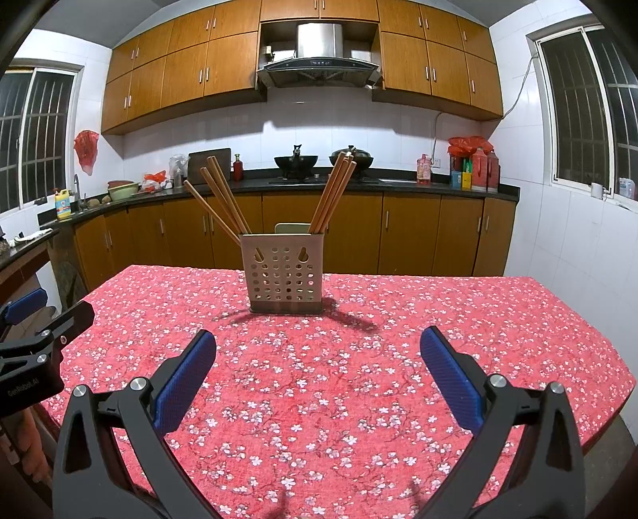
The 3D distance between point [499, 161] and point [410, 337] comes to 2.16 meters.
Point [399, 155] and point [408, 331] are 1.92 meters apart.
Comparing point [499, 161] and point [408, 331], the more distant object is point [499, 161].
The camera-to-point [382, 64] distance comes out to 1.33 meters.
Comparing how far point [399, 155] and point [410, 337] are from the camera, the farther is point [399, 155].
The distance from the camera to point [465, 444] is 0.17 meters.
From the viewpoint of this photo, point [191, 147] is 1.87 meters away.
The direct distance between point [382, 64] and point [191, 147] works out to 1.76 meters.
